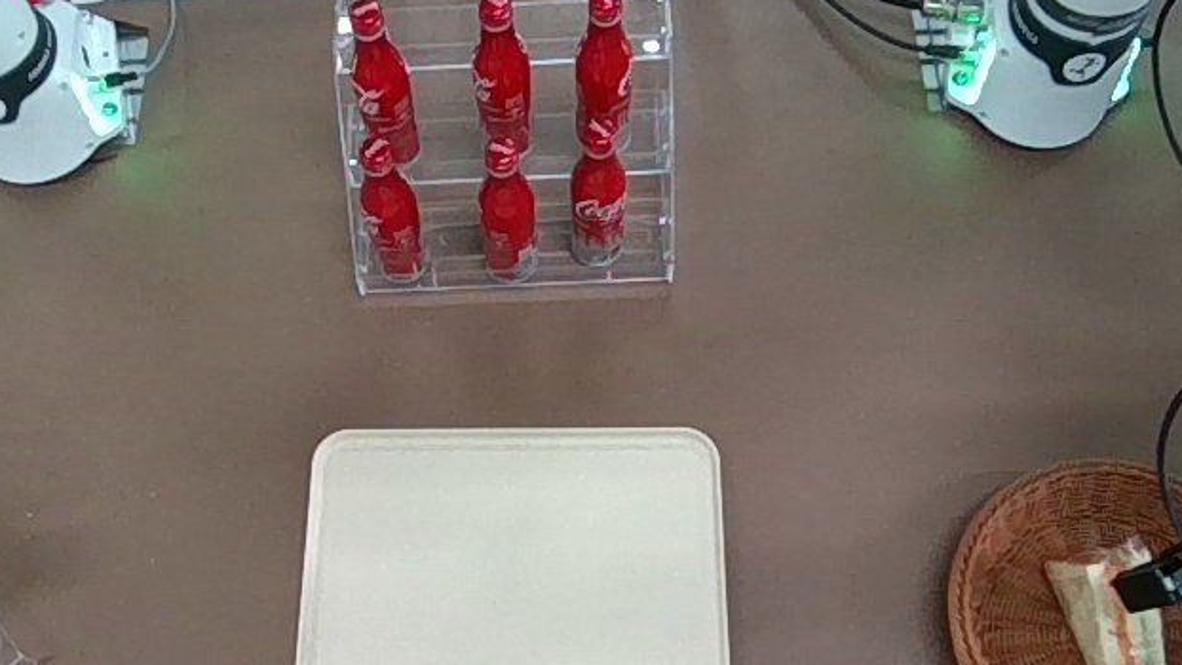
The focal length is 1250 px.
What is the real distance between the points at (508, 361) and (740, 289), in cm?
23.8
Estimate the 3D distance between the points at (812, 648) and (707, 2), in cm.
71.0
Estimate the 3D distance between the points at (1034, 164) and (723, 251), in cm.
33.1
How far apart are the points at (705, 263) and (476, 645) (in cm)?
44.3
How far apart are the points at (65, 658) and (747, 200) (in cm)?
78.4
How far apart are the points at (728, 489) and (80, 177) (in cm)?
74.6
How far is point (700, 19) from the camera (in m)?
1.336
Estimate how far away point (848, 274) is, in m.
1.225
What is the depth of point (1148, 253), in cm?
121.3
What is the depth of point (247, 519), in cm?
115.5
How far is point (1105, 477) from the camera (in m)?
1.083
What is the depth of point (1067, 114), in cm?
123.3
